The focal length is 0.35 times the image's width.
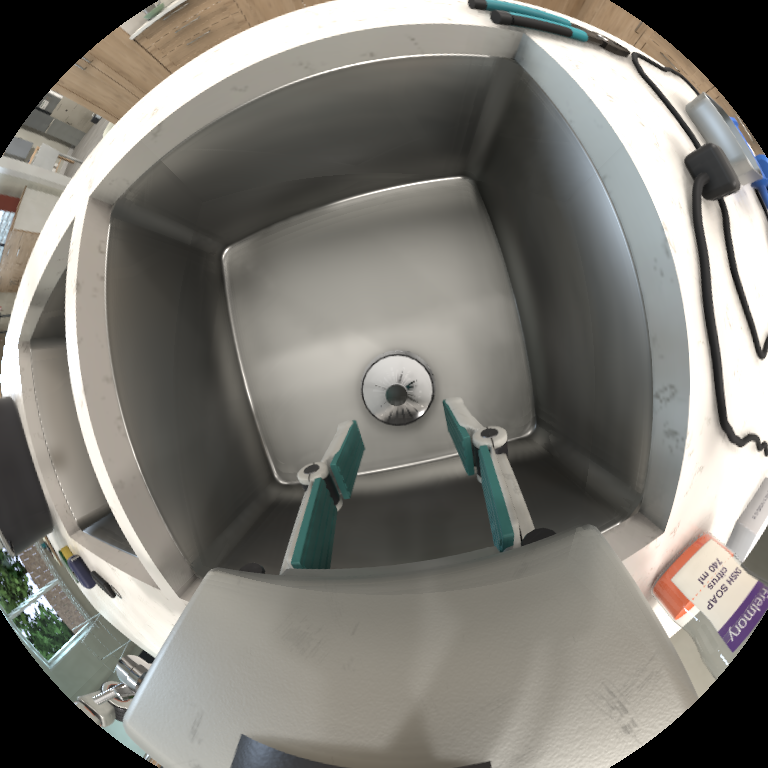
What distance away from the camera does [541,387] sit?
0.271 m

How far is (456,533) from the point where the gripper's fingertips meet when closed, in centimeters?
9.2

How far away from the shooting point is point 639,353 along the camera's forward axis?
110 millimetres

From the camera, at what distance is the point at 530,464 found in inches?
9.48

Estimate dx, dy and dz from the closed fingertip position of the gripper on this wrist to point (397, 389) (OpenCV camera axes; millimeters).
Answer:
(1, -29, 95)

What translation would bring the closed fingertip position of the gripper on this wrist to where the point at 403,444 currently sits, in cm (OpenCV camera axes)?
(1.2, 4.0, 15.1)

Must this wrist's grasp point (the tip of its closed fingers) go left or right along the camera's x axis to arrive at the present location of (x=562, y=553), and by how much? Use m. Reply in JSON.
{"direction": "right", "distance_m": 0.021}

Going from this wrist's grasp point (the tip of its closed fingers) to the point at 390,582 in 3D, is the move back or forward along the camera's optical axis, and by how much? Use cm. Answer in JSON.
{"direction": "back", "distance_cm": 12.7}

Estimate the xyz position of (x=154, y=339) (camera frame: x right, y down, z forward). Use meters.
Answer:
(-0.213, -0.041, 0.182)

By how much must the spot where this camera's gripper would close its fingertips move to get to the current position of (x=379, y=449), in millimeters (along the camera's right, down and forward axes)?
(-18, 47, 155)

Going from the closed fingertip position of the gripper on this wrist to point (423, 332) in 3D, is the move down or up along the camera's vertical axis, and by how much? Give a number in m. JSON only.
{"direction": "up", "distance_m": 0.093}

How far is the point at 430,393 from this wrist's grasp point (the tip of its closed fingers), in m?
0.128

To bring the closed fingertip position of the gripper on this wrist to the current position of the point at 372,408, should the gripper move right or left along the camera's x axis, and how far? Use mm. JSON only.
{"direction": "left", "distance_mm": 25}

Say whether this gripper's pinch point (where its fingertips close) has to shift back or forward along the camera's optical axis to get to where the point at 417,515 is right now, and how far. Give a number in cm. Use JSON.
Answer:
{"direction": "forward", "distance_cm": 4.8}

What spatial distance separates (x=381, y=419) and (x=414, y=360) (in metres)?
0.075

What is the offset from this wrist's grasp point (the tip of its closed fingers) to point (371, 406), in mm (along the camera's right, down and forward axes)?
(-26, -9, 127)

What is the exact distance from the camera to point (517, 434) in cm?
30.7

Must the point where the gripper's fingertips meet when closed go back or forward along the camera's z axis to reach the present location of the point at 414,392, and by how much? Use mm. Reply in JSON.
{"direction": "forward", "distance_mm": 119}

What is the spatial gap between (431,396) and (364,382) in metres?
0.075

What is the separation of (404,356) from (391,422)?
0.074 metres
